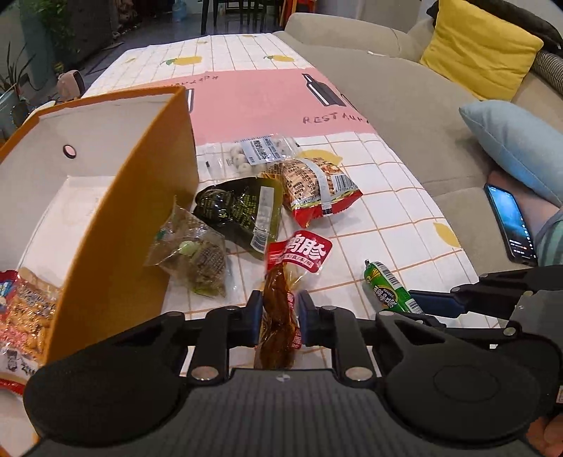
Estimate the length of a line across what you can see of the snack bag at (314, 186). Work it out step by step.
Real span ≈ 6.1 cm
Endpoints: (297, 158), (332, 213)
Span in pixels = √((332 - 297)² + (213 - 158)²) = 65 px
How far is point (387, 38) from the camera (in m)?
0.794
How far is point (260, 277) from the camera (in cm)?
21.8
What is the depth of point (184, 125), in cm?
20.3
